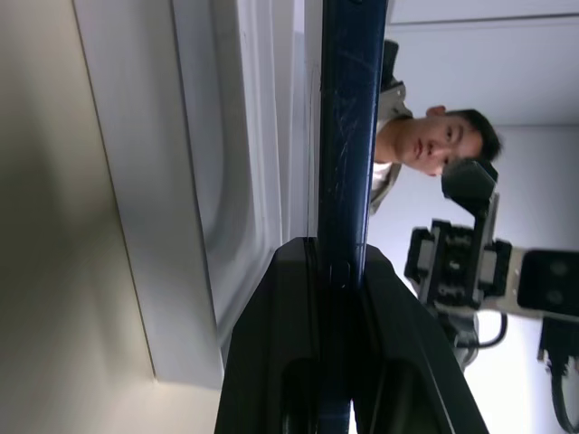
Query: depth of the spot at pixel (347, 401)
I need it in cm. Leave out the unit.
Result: 7.3
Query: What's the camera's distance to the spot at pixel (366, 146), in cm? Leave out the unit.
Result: 6.6
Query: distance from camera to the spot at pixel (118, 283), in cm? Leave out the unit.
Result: 10.1
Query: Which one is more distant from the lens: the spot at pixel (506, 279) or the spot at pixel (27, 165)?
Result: spot at pixel (506, 279)
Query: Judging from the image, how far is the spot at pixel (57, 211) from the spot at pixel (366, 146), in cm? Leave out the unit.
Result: 7.1
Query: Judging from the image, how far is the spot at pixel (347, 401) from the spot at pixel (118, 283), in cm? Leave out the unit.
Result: 7.0
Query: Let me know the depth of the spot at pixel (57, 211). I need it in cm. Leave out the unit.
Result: 8.2
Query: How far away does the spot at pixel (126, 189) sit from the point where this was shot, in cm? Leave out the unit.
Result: 9.4
